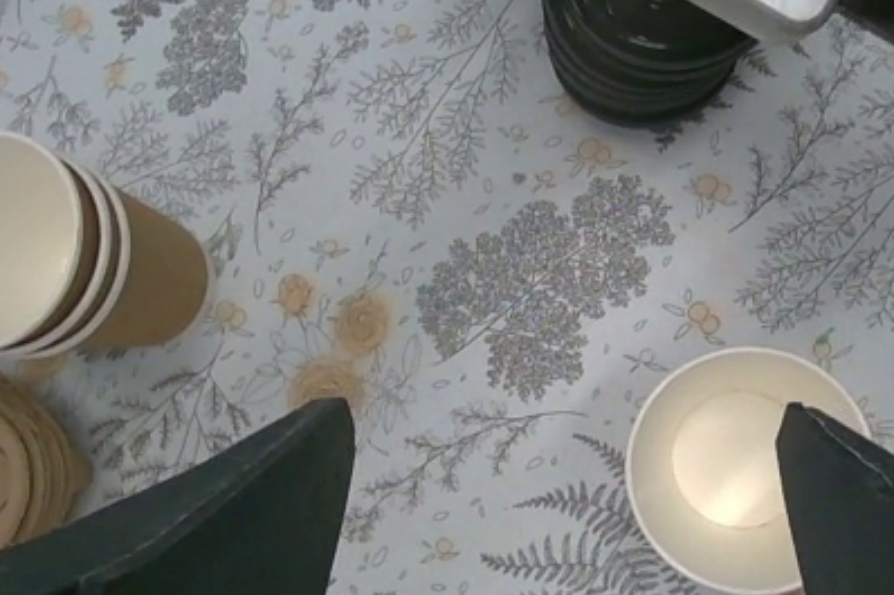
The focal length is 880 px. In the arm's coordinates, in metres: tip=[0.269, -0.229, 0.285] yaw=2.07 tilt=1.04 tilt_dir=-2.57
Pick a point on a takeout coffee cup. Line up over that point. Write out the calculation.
Takeout coffee cup: pixel (704, 472)
Going straight down, the gripper lands at: (631, 445)
Error right in the image: about 0.027 m
Error up in the image: about -0.010 m
Image right, in the arm's axes = (cos(yaw), sin(yaw)) = (cos(2.07), sin(2.07)) = (-0.479, 0.878)
Image up, in the arm's axes = (-sin(yaw), cos(yaw)) = (-0.878, -0.479)
Move = error right * image right + error up * image up = 0.027 * (-0.479, 0.878) + (-0.010) * (-0.878, -0.479) = (-0.004, 0.028) m
Target = tip + move = (0.269, -0.229) + (-0.004, 0.028) = (0.265, -0.201) m
Distance to move = sqrt((-0.004)^2 + 0.028^2) = 0.028 m
Lined up before the move (within 0.02 m)? 0.028 >= 0.02, so no
